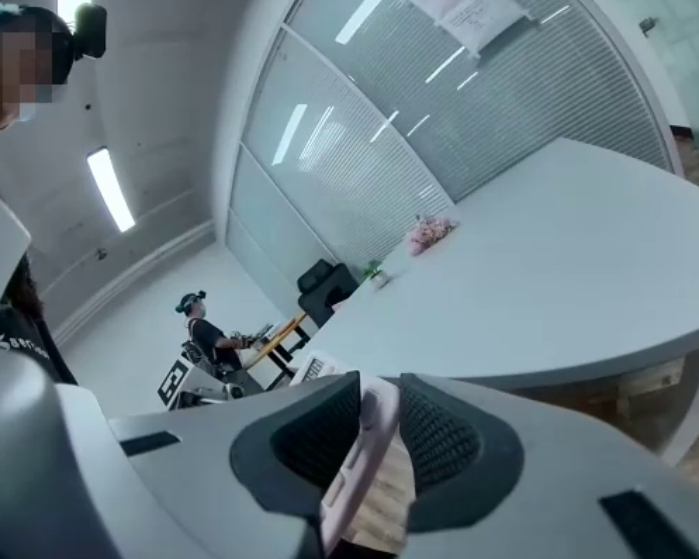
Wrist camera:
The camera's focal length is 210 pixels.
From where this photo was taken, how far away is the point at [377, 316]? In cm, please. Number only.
52.9

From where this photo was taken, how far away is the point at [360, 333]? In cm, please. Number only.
51.5

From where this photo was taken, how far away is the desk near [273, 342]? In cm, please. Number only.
192.4

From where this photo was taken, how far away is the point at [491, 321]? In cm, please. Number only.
21.7

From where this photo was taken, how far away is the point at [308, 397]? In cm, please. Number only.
8.3

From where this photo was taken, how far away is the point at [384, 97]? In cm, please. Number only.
91.2

